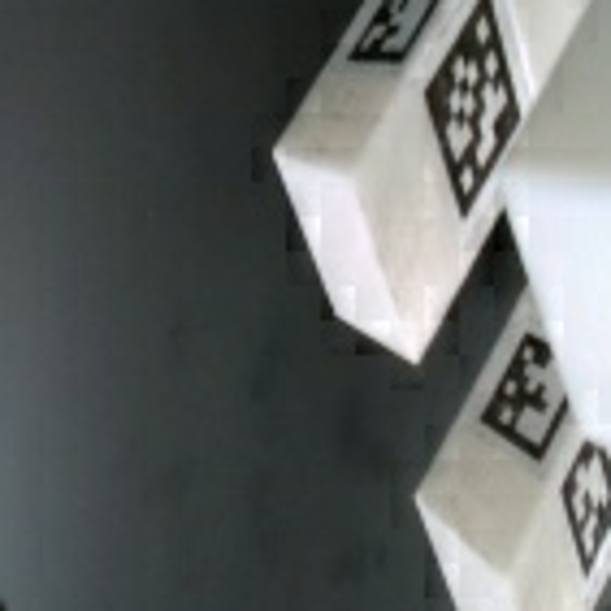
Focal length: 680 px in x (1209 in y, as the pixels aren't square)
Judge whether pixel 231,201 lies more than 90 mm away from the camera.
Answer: Yes.
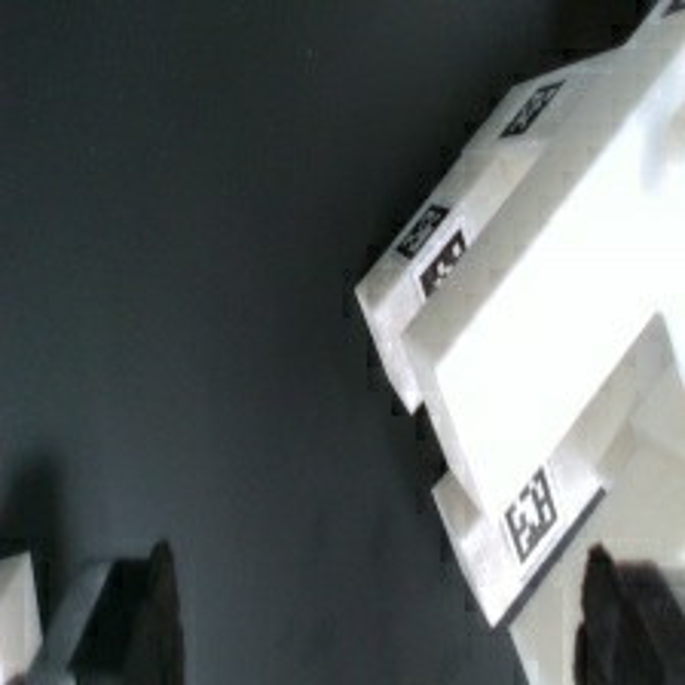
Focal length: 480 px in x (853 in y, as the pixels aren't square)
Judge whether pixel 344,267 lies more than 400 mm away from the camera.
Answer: No.
